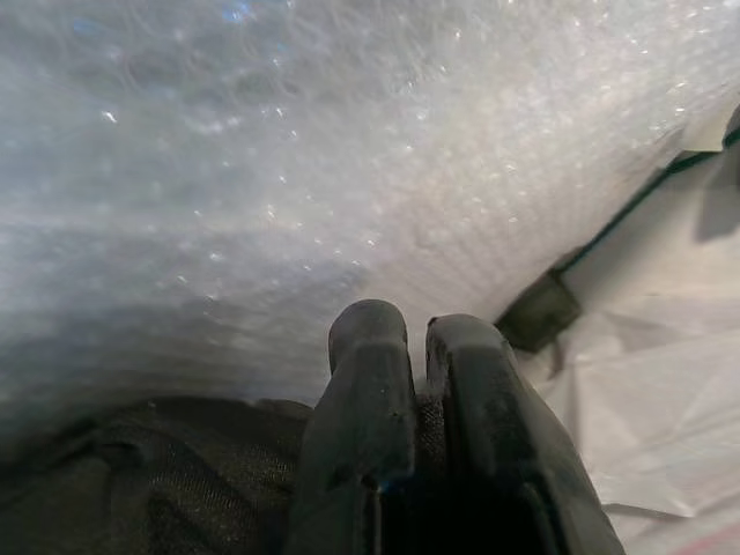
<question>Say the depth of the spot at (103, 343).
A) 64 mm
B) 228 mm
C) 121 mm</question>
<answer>C)</answer>
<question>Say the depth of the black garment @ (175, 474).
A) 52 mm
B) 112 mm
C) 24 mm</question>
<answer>B)</answer>
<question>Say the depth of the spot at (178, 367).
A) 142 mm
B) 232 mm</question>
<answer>A)</answer>
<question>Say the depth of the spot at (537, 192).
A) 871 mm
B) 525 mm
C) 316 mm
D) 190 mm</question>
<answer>D)</answer>
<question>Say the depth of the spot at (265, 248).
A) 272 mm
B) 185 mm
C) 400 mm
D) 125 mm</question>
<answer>D)</answer>
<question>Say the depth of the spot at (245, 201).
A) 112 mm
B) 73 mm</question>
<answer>A)</answer>
